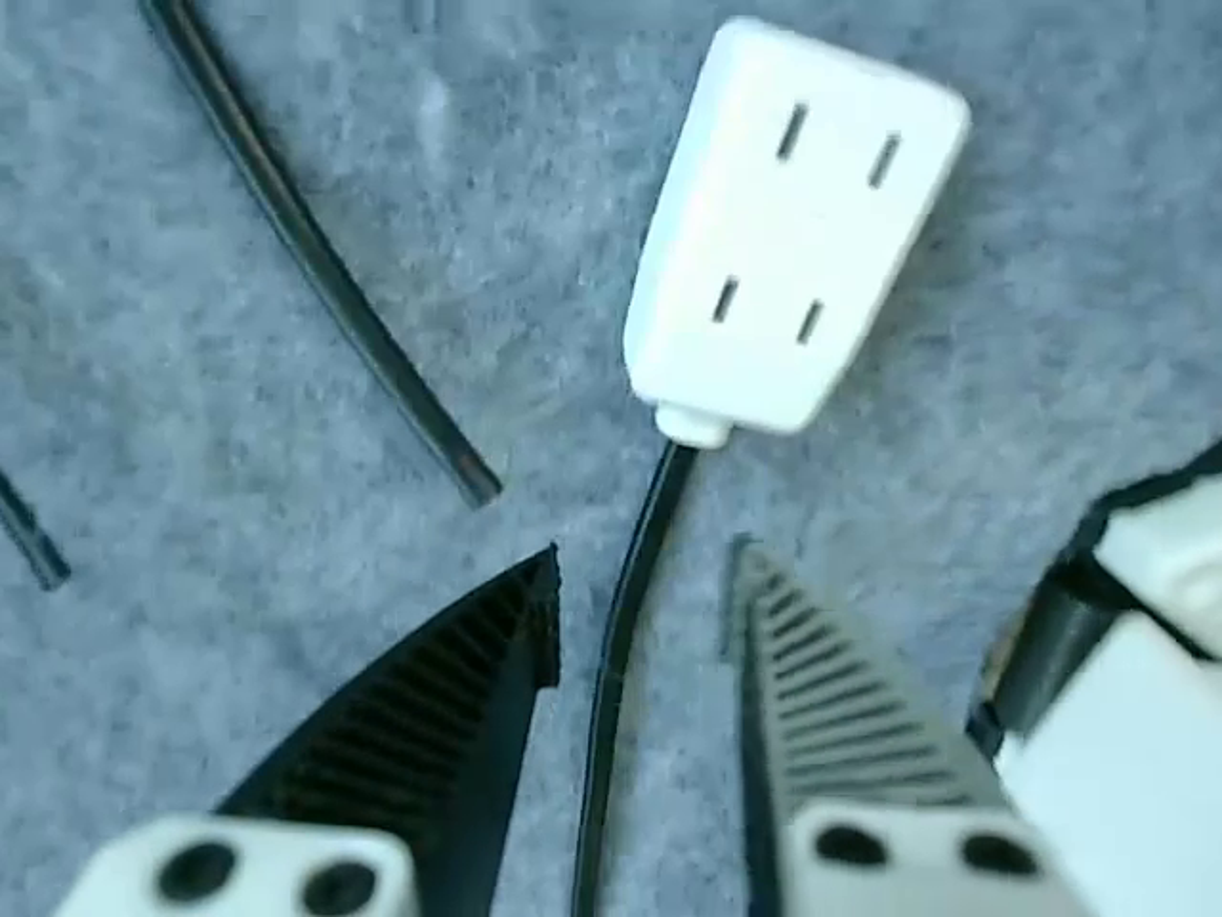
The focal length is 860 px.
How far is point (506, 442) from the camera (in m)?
0.135
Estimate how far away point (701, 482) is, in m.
0.141
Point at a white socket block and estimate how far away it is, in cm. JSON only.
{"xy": [793, 230], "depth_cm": 10.1}
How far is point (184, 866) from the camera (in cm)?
7.2
